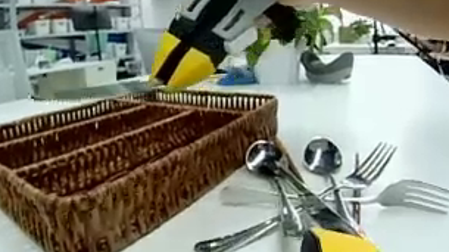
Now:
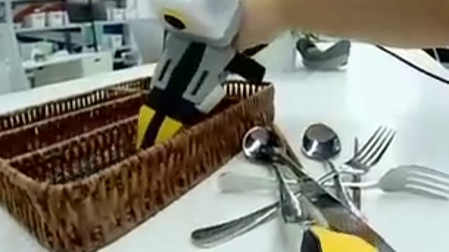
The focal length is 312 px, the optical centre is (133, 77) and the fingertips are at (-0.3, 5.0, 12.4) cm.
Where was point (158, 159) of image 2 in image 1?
[163, 173]
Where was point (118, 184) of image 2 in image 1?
[124, 196]
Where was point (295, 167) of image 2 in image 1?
[296, 181]
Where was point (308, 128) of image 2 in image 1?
[310, 143]
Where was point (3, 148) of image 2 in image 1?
[9, 157]
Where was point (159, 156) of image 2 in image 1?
[164, 170]
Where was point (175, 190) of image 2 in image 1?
[180, 202]
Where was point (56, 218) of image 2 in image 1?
[63, 229]
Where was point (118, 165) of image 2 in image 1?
[124, 178]
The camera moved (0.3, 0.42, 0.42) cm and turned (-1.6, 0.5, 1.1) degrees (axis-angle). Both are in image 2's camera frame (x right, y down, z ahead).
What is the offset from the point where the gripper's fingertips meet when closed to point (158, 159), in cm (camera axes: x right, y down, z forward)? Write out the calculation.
In image 1: (163, 173)
Lens distortion: small
With the camera's turn undone = (163, 173) rotated by (1.6, -0.5, -1.1) degrees = (162, 163)
Parallax in x = 162 − 158 = 4 px, too small to triangulate
Depth by eye ≈ 21.6 cm
Right of the camera ≈ 1.8 cm
Down from the camera ≈ 5.9 cm
From the fingertips = (right, down, depth) − fingertips = (1.8, 5.9, 21.6) − (-0.3, 5.0, 12.4) = (2.1, 0.9, 9.2) cm
Between the fingers? no
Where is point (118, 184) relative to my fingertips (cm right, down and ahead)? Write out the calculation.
In image 1: (124, 196)
Lens distortion: small
With the camera's turn undone = (124, 196) rotated by (1.6, -0.5, -1.1) degrees = (124, 186)
Parallax in x = 124 − 118 = 6 px, too small to triangulate
Depth by eye ≈ 18.8 cm
Right of the camera ≈ -0.9 cm
Down from the camera ≈ 6.8 cm
From the fingertips = (right, down, depth) − fingertips = (-0.9, 6.8, 18.8) − (-0.3, 5.0, 12.4) = (-0.6, 1.8, 6.4) cm
Between the fingers? no
